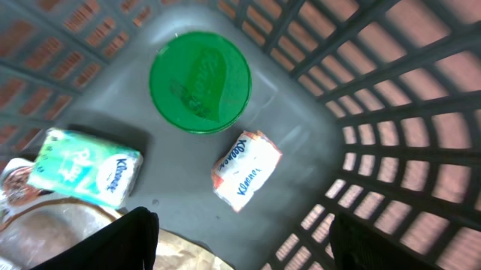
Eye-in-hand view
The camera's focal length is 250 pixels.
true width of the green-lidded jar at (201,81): 6 centimetres.
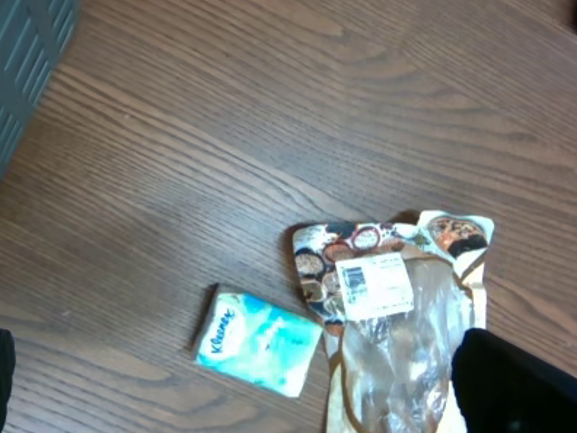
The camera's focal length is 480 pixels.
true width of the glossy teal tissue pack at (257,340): 5 centimetres.
